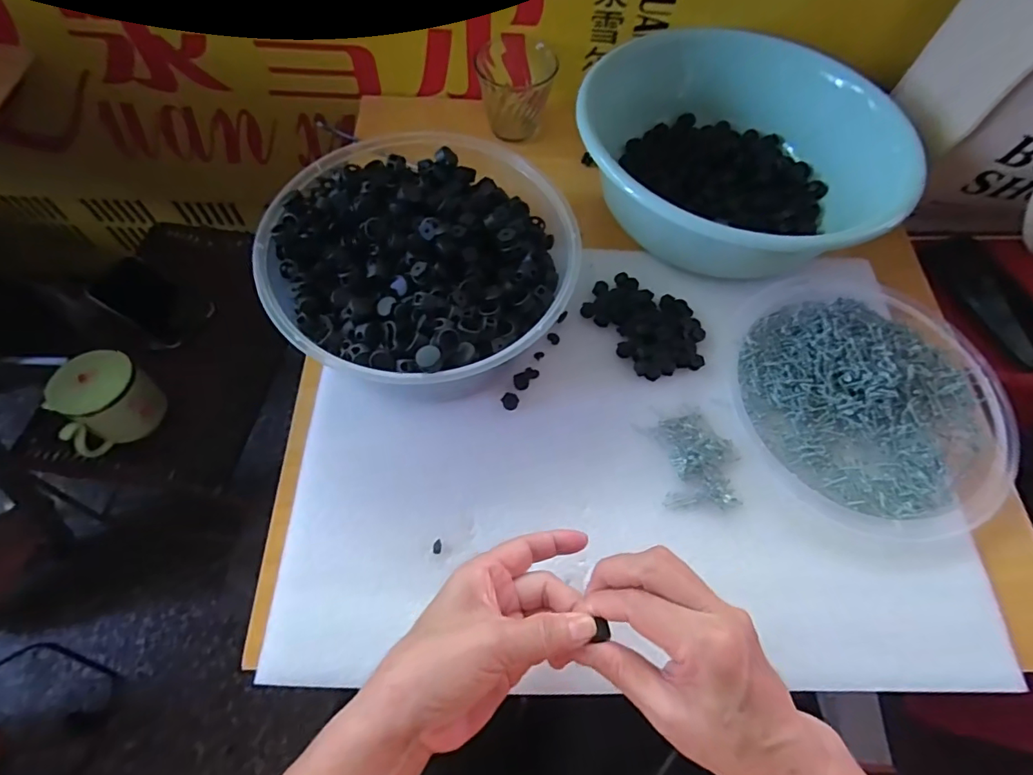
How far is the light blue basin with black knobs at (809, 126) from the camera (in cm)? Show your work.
Opposite edges: (587, 152), (925, 152)
Physical size ≈ 34.6 cm
Size in pixels = 925 − 587 = 338 px
Focal length ≈ 510 px
Depth = focal length × physical size ÷ size in pixels = 510 × 34.6 ÷ 338 = 52.2 cm
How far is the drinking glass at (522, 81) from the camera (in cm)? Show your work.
Opposite edges: (516, 33), (516, 142)
Physical size ≈ 12.6 cm
Size in pixels = 142 − 33 = 109 px
Depth = focal length × physical size ÷ size in pixels = 510 × 12.6 ÷ 109 = 59.0 cm
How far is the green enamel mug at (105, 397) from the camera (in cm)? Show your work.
Opposite edges: (59, 438), (156, 383)
Physical size ≈ 13.0 cm
Size in pixels = √((156 − 59)² + (438 − 383)²) = 112 px
Depth = focal length × physical size ÷ size in pixels = 510 × 13.0 ÷ 112 = 59.2 cm
